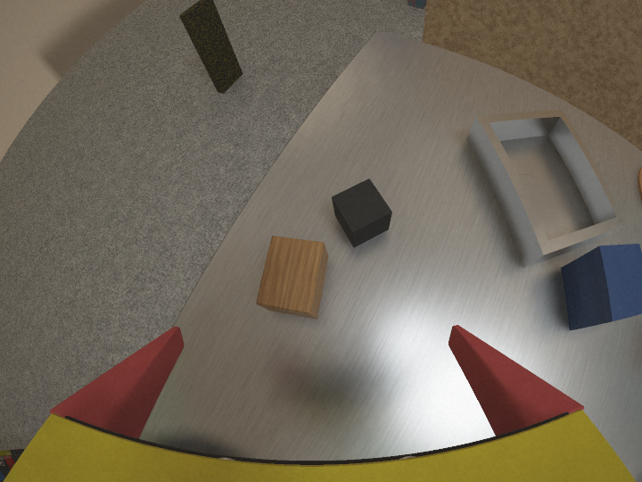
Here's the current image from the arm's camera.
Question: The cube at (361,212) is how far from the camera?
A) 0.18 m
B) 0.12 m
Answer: A) 0.18 m

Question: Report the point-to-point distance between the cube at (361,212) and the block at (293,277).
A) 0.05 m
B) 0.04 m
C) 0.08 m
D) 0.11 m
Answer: A) 0.05 m

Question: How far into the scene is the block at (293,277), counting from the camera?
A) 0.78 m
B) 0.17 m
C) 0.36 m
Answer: B) 0.17 m

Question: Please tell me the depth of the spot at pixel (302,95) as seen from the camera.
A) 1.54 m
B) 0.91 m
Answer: A) 1.54 m

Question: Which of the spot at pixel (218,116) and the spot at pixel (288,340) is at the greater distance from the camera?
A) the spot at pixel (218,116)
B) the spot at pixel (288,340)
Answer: A) the spot at pixel (218,116)

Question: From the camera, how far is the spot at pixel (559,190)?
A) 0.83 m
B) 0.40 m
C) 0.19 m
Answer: C) 0.19 m

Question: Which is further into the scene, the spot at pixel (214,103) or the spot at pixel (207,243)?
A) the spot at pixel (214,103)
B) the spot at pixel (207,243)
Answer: A) the spot at pixel (214,103)

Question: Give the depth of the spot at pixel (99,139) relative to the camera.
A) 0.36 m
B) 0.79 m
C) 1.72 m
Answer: C) 1.72 m

